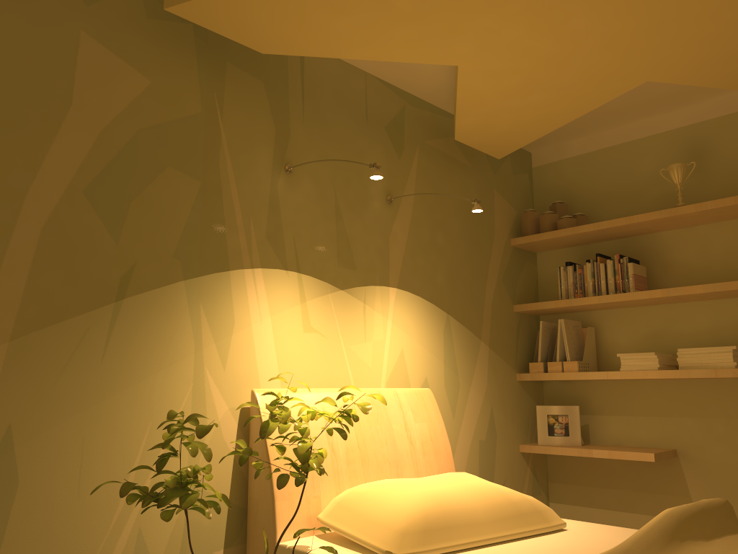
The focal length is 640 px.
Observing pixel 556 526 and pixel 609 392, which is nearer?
pixel 556 526

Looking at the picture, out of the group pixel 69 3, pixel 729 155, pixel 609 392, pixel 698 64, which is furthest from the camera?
pixel 609 392

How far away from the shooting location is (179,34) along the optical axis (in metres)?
2.36

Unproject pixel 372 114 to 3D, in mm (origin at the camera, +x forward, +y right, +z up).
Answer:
(3082, 16, 784)

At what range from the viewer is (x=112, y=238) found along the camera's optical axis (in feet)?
6.84

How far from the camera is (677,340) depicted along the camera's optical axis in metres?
3.39

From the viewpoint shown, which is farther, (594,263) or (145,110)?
(594,263)

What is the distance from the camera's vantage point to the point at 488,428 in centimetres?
345

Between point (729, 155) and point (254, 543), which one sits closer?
point (254, 543)

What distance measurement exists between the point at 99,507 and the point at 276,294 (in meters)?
0.97

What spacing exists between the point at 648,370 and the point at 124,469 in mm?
2479

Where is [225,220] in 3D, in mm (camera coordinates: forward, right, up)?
(2406, -539, 213)

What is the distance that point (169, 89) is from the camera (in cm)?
230

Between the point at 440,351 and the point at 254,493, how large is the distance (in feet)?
4.26

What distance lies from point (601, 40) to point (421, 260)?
1.31 m

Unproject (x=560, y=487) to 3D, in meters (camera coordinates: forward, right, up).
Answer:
(3.75, 1.12, -1.24)

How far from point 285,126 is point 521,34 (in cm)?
100

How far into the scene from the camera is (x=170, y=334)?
7.18 ft

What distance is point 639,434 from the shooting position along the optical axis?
347 cm

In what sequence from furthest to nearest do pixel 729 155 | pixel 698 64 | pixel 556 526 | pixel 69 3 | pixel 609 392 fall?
pixel 609 392 → pixel 729 155 → pixel 698 64 → pixel 556 526 → pixel 69 3

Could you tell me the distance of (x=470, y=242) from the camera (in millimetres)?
3539

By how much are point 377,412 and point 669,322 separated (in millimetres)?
1772

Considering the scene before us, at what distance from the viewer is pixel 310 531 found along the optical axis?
7.39 ft
